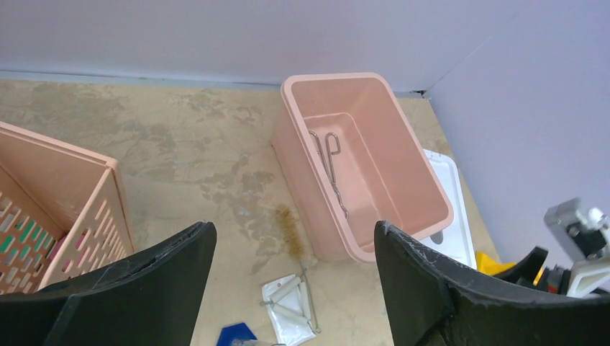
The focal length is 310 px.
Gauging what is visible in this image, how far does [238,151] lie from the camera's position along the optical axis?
53.8 centimetres

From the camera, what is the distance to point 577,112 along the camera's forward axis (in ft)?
1.890

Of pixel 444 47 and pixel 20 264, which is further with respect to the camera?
pixel 444 47

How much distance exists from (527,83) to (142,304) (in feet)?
2.604

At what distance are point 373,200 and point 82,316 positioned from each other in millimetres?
577

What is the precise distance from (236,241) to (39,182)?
272mm

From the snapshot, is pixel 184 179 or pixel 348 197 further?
pixel 348 197

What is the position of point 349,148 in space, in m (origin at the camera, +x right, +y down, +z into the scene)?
(0.082, -0.057, 0.640)

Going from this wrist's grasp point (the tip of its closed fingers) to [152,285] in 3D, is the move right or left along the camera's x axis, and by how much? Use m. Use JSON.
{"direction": "left", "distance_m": 0.038}

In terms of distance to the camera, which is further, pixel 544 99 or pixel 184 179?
pixel 544 99

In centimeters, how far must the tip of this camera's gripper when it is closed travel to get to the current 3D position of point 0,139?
19.1

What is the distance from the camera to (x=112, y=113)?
47.2 centimetres

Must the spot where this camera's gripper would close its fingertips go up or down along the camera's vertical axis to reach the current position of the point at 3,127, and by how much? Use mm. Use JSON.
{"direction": "up", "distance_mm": 53}

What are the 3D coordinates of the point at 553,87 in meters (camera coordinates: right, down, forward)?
(0.485, -0.175, 0.607)

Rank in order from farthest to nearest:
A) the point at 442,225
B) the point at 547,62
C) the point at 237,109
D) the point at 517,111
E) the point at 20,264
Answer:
the point at 517,111, the point at 547,62, the point at 237,109, the point at 442,225, the point at 20,264

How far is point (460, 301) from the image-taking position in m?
0.066

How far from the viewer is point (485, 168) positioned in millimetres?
740

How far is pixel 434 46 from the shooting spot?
683 millimetres

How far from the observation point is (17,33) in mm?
402

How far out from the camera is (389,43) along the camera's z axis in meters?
0.631

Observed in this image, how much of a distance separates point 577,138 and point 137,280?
75.2 cm

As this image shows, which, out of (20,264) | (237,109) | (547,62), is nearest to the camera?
(20,264)

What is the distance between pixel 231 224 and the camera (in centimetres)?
48.1

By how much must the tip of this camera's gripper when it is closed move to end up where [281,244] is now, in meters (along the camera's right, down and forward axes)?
(-0.038, 0.086, 0.354)

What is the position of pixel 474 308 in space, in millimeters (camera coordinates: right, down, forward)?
(32, 26, 60)

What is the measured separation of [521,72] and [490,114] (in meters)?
0.105

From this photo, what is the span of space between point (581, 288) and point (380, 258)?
0.202m
